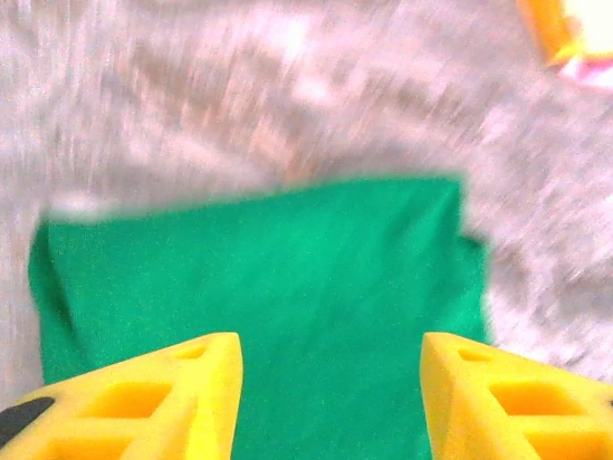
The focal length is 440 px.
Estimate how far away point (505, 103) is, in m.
0.382
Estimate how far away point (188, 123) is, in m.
0.246
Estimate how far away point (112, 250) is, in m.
0.190
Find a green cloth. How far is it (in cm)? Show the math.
Position in the image: (331, 278)
Opposite edges: (41, 330), (482, 316)
Size in pixels = √((482 - 41)² + (330 - 316)²) = 441 px
True size ≈ 23.0 cm
Depth = focal length × true size / size in pixels = 440 × 23.0 / 441 = 22.9 cm
